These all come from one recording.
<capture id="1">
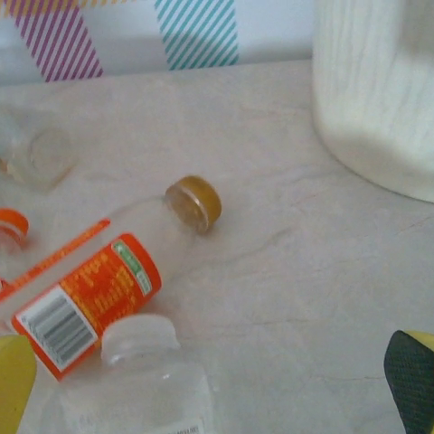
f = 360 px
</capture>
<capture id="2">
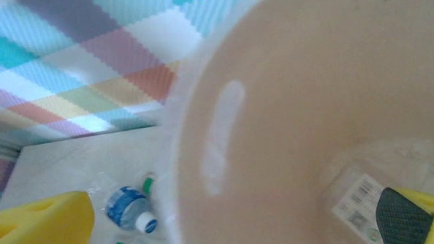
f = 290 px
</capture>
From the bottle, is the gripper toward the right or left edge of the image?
Right

